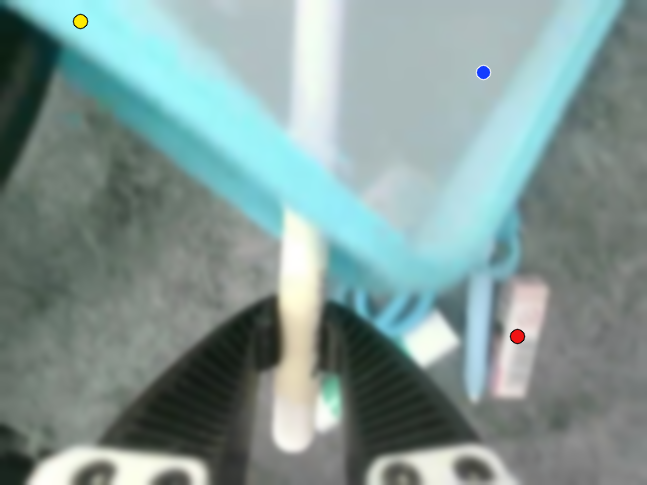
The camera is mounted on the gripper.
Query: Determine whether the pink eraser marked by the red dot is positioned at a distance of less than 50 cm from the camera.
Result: yes
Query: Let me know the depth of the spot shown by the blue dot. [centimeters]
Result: 18.5 cm
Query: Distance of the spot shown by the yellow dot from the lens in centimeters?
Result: 8.1 cm
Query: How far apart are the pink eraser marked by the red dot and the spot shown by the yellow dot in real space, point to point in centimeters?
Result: 20.2 cm
